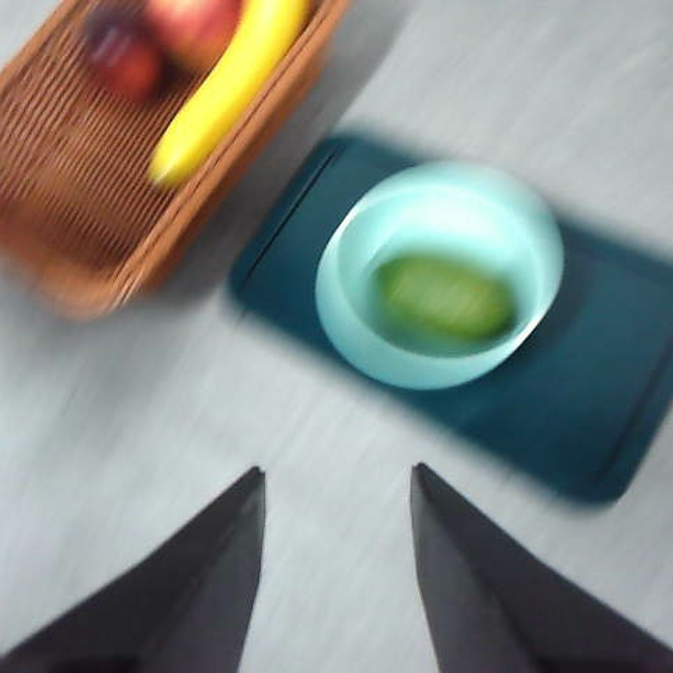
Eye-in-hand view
Operator: Would the gripper have to move left or right to meet the dark tray at x=574, y=407? Use a full sentence.
Robot: To grasp the dark tray at x=574, y=407, the jaws have to slide right.
Operator: With depth held fixed, what translation aligns the gripper with the teal bowl at x=450, y=209 in centimeters? Use a full sentence.
Robot: Aiming the tool tip at the teal bowl at x=450, y=209 without moving forward requires 6.6 cm right and 0.8 cm up.
Operator: Still short of the yellow banana at x=269, y=28 after the jaws advance 84 cm straight ahead? Write 1 for yes and 0 for no.
Robot: 0
Operator: What left-right shift would put the TCP in line with the yellow banana at x=269, y=28 in centimeters? Use a full sentence.
Robot: The sideways correction needed to align the end effector with the yellow banana at x=269, y=28 is 4.2 cm left.
Operator: What is the remaining forward travel for the fingers to reach the teal bowl at x=450, y=209 in centimeters? Use a full sentence.
Robot: In the gripper's forward direction, the gap from the tips to the teal bowl at x=450, y=209 measures 25.9 cm.
Operator: the move, not forward, that aims the claw at the basket at x=38, y=174 in centimeters? Use a full sentence.
Robot: The in-plane displacement between the gripper axis and the basket at x=38, y=174 amounts to 21.4 cm left and 1.4 cm up.
Operator: Give the depth of the dark tray at x=574, y=407 relative to the camera. Answer in centimeters. Use a full sentence.
Robot: The range from the camera to the dark tray at x=574, y=407 is 35.3 cm.
Operator: gripper pushed 20 cm where it points... still short of the basket at x=38, y=174? Write 1 for yes and 0 for no.
Robot: 1
